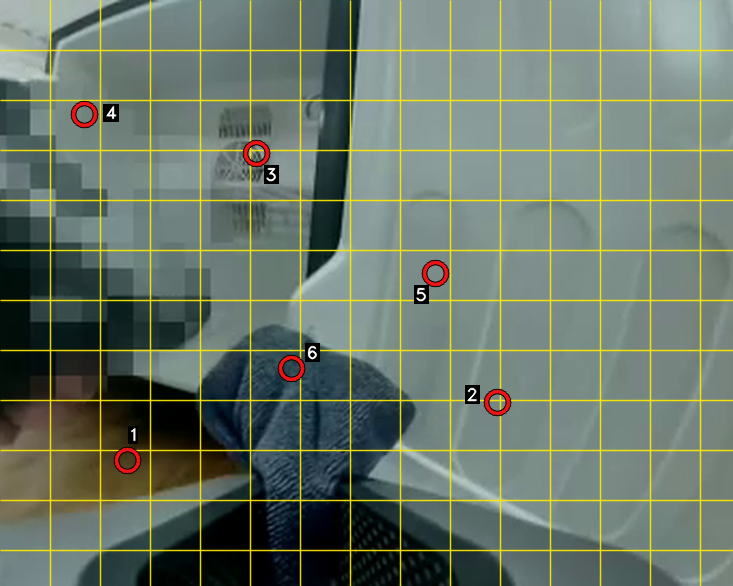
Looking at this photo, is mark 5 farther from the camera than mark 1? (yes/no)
no

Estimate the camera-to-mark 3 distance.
Close to 45.4cm.

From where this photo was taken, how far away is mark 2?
Looks like 16.0cm.

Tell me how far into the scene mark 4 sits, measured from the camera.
Around 31.5cm.

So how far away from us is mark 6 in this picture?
Depth: 10.4cm.

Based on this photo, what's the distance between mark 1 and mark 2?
About 32.3cm apart.

